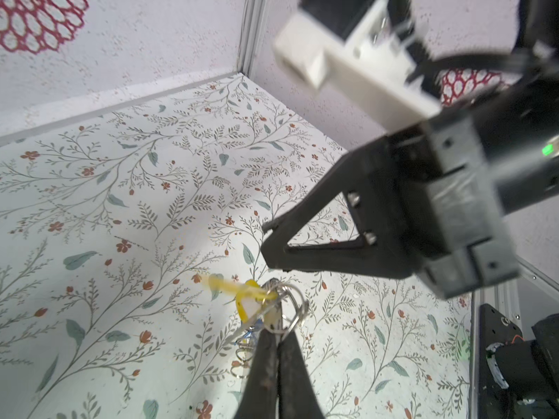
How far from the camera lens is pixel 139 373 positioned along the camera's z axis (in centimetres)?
23.7

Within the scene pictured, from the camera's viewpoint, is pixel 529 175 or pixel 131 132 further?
pixel 131 132

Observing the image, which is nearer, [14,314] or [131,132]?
[14,314]

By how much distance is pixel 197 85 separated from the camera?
0.56 meters

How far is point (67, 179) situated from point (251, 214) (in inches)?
10.32

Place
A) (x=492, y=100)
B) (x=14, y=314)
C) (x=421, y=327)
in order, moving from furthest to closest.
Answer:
1. (x=421, y=327)
2. (x=14, y=314)
3. (x=492, y=100)

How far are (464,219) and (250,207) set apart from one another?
1.092 feet

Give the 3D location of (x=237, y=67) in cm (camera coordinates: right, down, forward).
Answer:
(-12.7, -39.4, 69.1)

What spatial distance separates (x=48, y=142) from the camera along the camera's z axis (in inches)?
13.74

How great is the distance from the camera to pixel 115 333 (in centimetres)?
24.8

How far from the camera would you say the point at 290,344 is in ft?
0.27

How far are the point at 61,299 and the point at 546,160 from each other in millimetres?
393

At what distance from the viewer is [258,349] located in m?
0.08

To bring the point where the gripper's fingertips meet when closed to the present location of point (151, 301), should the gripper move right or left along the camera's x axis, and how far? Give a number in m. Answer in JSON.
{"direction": "left", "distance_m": 0.149}

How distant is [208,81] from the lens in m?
0.58

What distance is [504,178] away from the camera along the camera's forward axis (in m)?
0.10

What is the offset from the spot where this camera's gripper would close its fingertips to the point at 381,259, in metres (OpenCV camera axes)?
(0.054, -0.026, 0.027)

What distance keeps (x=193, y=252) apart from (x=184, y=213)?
6.3cm

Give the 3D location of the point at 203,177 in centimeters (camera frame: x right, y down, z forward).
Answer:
(-13.1, -5.2, 40.2)

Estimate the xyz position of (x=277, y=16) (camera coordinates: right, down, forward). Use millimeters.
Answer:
(-5, -457, 587)

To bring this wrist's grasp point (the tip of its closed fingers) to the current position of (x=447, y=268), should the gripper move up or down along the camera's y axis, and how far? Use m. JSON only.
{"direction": "up", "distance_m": 0.029}

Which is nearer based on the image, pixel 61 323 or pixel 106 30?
pixel 61 323

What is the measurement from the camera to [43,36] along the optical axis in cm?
33.3

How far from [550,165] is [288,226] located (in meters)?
0.12

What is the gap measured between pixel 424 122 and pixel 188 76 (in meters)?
0.62

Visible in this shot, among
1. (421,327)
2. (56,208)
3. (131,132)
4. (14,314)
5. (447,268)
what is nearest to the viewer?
(447,268)

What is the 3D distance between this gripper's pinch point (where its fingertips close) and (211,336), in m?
0.21
